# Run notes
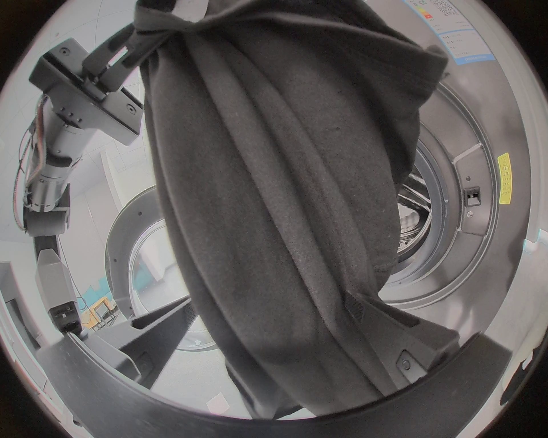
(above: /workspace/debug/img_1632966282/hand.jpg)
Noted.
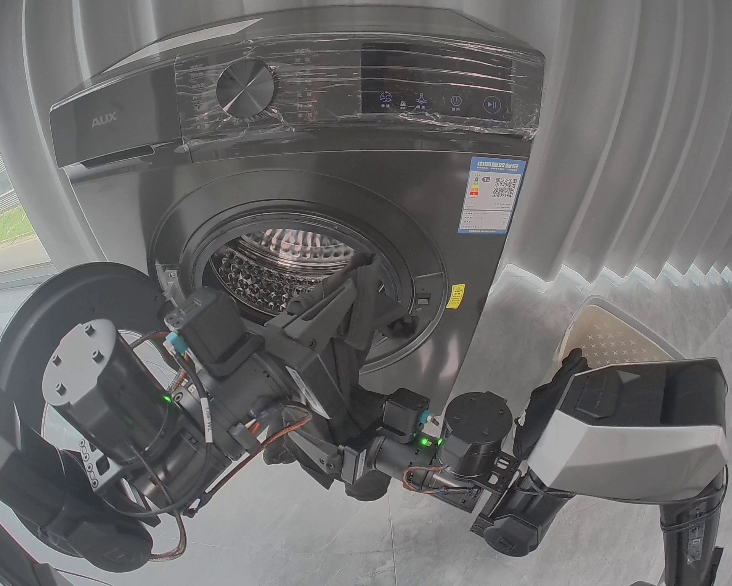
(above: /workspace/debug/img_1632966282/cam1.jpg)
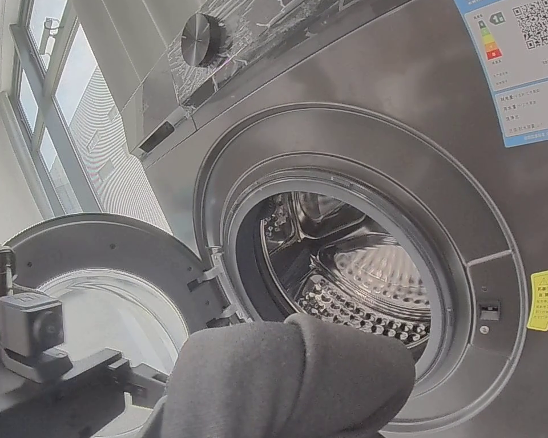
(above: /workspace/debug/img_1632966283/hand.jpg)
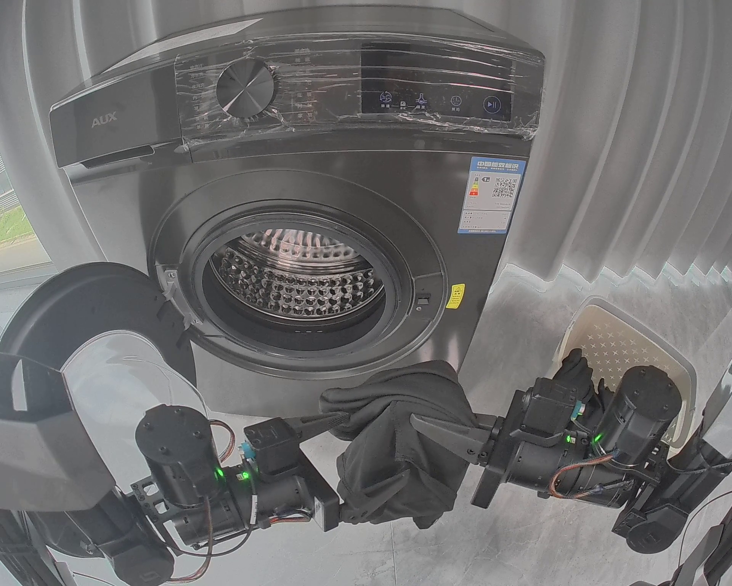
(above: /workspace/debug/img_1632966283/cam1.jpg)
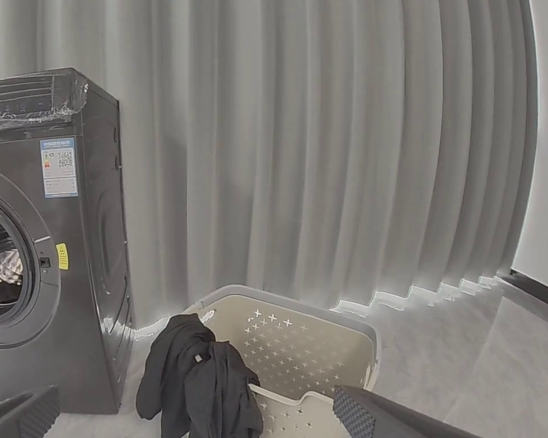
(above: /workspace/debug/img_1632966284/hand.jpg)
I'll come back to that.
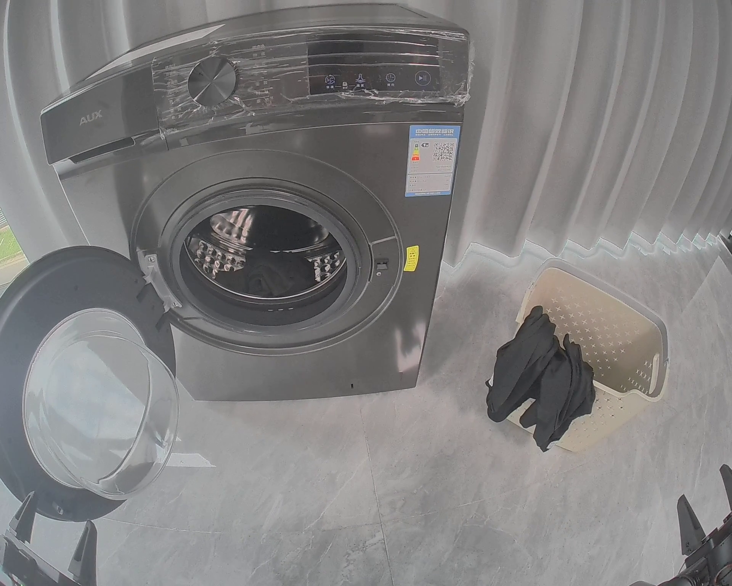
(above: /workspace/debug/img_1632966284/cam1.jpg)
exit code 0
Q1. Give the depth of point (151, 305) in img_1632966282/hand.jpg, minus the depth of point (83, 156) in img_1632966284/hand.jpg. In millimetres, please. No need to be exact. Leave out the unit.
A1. -231

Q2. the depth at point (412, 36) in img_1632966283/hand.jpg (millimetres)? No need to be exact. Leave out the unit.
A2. 191

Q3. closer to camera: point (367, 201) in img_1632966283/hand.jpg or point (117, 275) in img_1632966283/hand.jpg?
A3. point (367, 201) in img_1632966283/hand.jpg

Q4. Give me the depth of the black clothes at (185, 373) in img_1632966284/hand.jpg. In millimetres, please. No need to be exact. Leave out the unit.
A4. 452

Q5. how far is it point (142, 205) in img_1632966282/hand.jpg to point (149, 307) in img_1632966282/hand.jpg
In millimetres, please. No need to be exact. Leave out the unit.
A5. 229

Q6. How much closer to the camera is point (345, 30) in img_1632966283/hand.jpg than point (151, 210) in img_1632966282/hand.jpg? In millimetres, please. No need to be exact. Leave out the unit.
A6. 56

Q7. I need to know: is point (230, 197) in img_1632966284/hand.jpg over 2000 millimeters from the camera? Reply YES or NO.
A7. NO

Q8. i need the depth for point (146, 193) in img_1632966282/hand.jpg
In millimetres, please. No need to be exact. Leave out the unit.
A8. 267

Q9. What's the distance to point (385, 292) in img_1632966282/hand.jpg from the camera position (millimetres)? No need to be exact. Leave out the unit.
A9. 229

